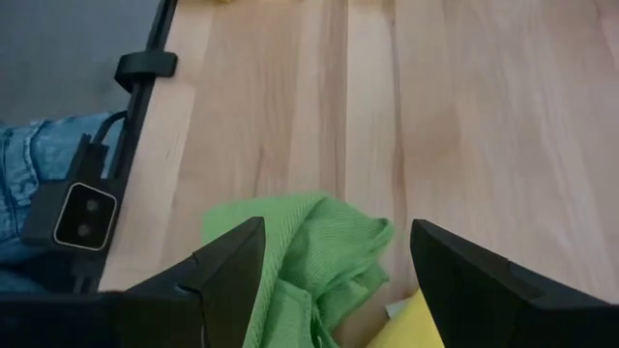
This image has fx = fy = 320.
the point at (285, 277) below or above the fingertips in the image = below
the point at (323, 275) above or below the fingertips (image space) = below
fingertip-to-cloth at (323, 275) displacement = left 4 millimetres, then down 56 millimetres, then forward 47 millimetres
